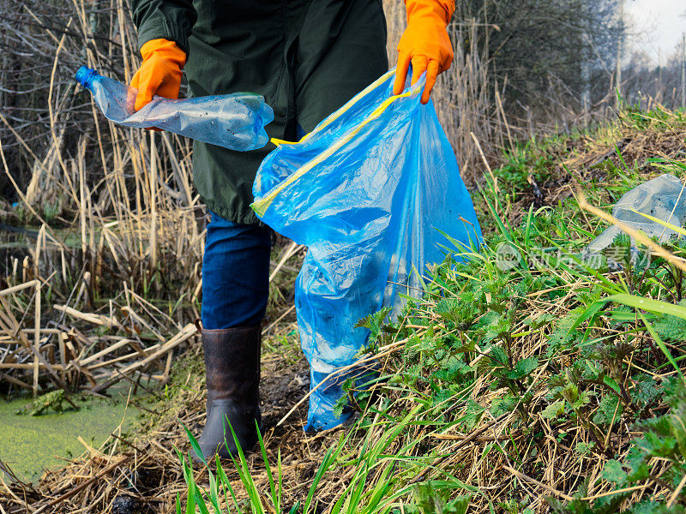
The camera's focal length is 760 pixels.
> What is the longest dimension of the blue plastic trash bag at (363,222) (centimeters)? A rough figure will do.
65 cm
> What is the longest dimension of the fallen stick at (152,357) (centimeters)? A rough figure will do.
30 cm
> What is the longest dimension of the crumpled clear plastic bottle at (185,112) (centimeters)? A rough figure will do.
35 cm
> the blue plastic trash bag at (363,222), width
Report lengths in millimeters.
401 mm
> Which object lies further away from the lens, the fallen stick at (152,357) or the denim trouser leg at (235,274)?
The fallen stick
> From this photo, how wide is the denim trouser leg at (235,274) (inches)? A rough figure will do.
5 in
